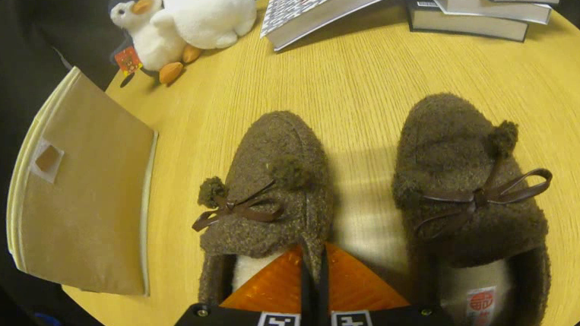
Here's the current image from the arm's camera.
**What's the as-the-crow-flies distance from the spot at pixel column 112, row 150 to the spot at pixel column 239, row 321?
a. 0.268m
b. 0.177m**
a

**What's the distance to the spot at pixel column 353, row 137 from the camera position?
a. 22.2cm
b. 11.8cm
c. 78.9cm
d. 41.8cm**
a

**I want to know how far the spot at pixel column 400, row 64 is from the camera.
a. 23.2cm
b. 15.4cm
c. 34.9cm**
a

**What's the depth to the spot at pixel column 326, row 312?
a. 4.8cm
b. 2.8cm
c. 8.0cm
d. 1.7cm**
c

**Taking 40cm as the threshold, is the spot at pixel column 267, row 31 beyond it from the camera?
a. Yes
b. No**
b

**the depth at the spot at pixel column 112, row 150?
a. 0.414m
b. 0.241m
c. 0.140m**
b

